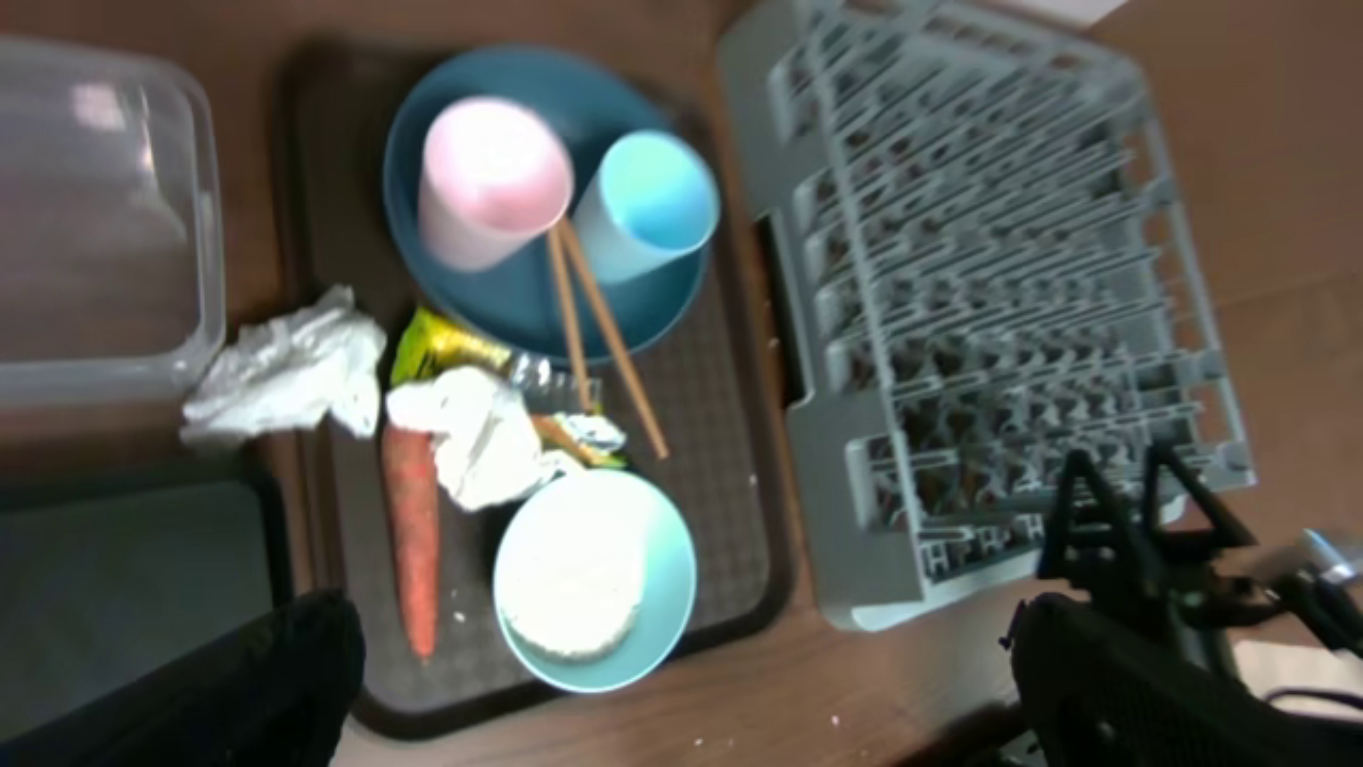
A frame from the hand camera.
How far is the wooden chopstick at x=646, y=418 from me, looking through this camera? Roughly is fine. Tell me briefly.
In this image, the depth of the wooden chopstick at x=646, y=418 is roughly 39 cm.
How far is the white tissue at x=290, y=376 from me, looking through this camera? Roughly is fine. Tell me briefly.
In this image, the depth of the white tissue at x=290, y=376 is roughly 33 cm.
How far is the bowl at x=642, y=514 from me, looking through this camera? Roughly is fine. Tell me briefly.
In this image, the depth of the bowl at x=642, y=514 is roughly 42 cm.
How far is the carrot at x=409, y=461 from me, looking through this camera? Roughly is fine. Tell me briefly.
In this image, the depth of the carrot at x=409, y=461 is roughly 36 cm.
Teleop here, how wide is the bowl at x=642, y=514 so I can set the jaws? Roughly is fine. Tell me briefly.
Side to side, the width of the bowl at x=642, y=514 is about 12 cm.
